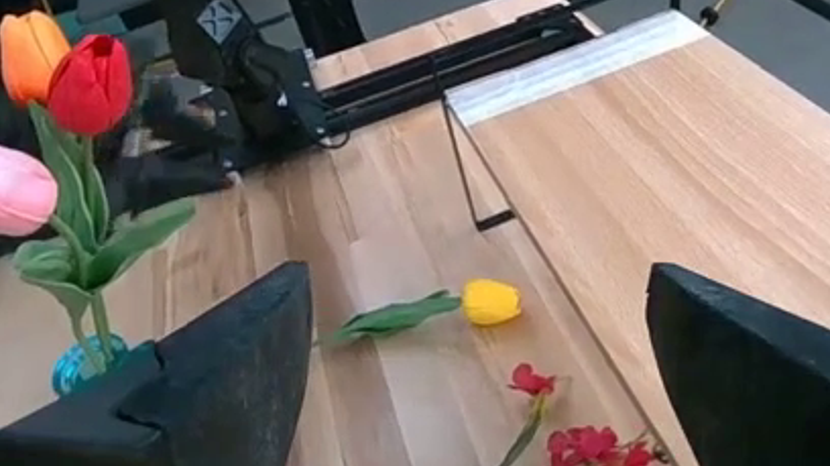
In a mirrored copy of the camera image, which side of the orange tulip located at (33,41) would the yellow tulip located at (489,302) appear on: left or right?
left

Looking through the camera, which side of the yellow tulip located at (489,302) does the red tulip located at (92,90) not sit on, left or right?
right

Which wording, farther from or closer to, turns 'the yellow tulip located at (489,302) is ___ the lens than the red tulip located at (92,90)' into a correct statement?
farther from

If the gripper slid straight sideways into the orange tulip located at (33,41), which side of the orange tulip located at (33,41), as the camera sees it, would take the hit, left or right?
right

In the OpenGL convention, where the camera looks down the negative z axis, which object has the more negative z value, the red tulip located at (92,90) or the yellow tulip located at (489,302)?
the yellow tulip

